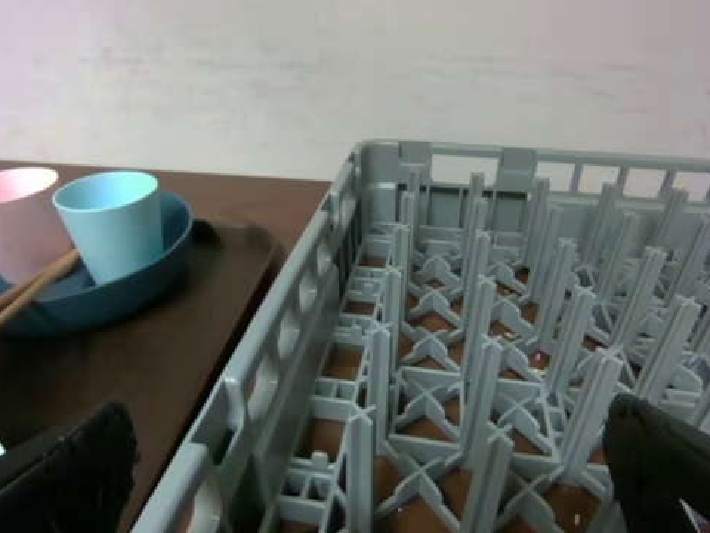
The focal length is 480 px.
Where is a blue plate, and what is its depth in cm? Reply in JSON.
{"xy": [77, 305], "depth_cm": 33.7}
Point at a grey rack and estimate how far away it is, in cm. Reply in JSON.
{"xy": [545, 296], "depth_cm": 33.9}
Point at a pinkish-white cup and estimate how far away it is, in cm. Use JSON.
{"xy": [2, 202], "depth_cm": 35.1}
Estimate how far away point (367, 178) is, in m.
0.46
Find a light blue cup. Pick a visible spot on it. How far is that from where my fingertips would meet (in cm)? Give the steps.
Where the fingertips would meet: at (357, 440), depth ≈ 9.5 cm
Light blue cup: at (127, 231), depth ≈ 35.9 cm
Forward = object depth - fingertip depth = 35.9 - 9.5 = 26.4 cm
Right of the fingertips ≈ -17.3 cm
Down from the fingertips ≈ -5.9 cm
Distance = sqrt(forward^2 + right^2 + down^2) = sqrt(26.4^2 + (-17.3)^2 + (-5.9)^2) = 32.1 cm
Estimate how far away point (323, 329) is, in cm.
32.0
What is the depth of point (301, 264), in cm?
26.8
